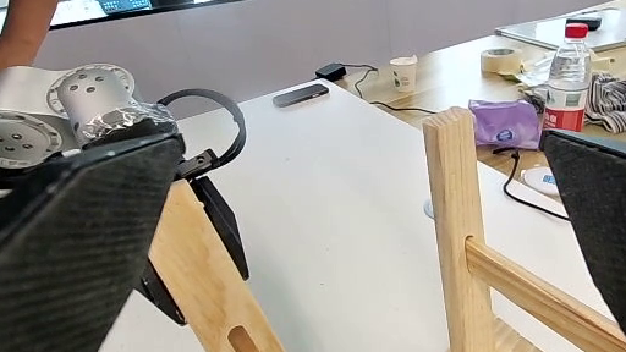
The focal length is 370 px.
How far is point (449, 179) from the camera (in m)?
0.24
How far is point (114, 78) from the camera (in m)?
0.29
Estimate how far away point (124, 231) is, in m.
0.07
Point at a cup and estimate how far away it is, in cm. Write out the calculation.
Position in the image: (405, 67)
Edge pixels: (404, 58), (404, 92)
Size in pixels = 92 - 58 = 34 px
Actual size ≈ 9.8 cm
Depth = focal length * actual size / size in pixels = 370 * 9.8 / 34 = 106.6 cm
